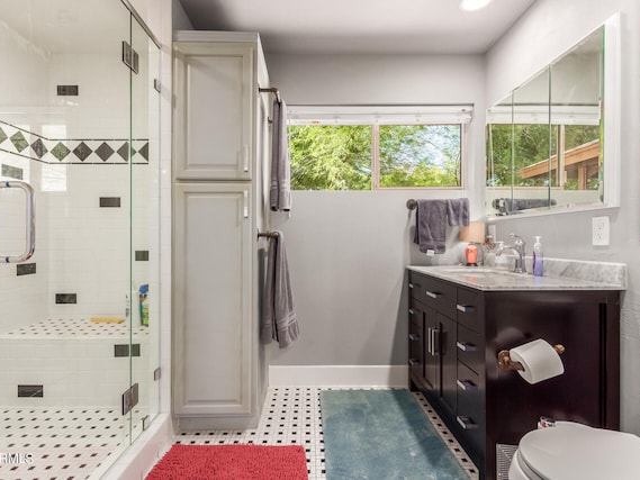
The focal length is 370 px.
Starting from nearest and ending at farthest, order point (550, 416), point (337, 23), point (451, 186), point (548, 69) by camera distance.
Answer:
point (550, 416)
point (548, 69)
point (337, 23)
point (451, 186)

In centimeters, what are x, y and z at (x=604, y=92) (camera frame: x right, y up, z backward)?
(122, 63, -161)

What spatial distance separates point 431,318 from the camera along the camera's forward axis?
86.6 inches

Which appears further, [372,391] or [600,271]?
[372,391]

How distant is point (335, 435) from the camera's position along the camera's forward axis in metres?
2.02

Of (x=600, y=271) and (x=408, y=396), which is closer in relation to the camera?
(x=600, y=271)

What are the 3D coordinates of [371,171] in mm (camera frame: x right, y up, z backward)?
(394, 523, -2830)

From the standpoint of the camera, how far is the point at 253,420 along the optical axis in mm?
2081

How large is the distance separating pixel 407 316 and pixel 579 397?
1.27 m

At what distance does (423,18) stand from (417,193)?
3.70 ft

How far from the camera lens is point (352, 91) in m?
2.74

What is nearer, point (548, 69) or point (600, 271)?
point (600, 271)

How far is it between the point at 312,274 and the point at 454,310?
117cm

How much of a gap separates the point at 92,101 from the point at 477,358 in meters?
2.01

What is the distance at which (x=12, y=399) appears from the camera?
129cm

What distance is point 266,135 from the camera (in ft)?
7.84

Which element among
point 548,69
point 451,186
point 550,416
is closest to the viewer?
point 550,416

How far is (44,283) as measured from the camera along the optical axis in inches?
57.7

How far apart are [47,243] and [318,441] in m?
1.59

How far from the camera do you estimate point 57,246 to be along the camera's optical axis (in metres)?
1.49

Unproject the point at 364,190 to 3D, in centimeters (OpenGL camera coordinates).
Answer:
(34, 37, -278)

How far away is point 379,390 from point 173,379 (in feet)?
4.60

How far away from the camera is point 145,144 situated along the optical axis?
1915 mm
